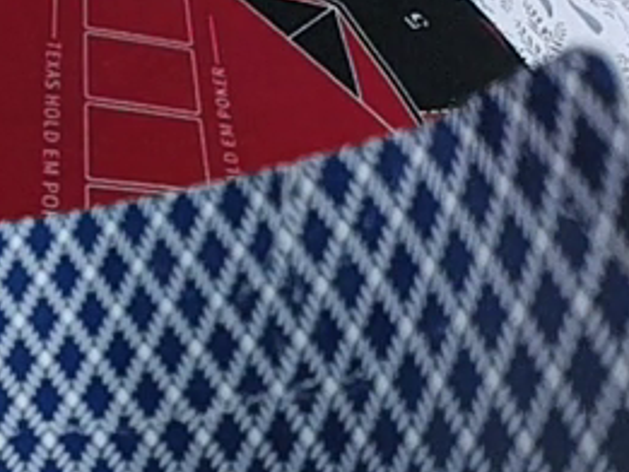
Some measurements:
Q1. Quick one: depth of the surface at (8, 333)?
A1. I'd estimate 2.3 inches.

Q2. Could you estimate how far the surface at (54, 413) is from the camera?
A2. About 2.3 inches from the camera.

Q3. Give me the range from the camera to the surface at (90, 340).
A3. 2.3 inches from the camera.

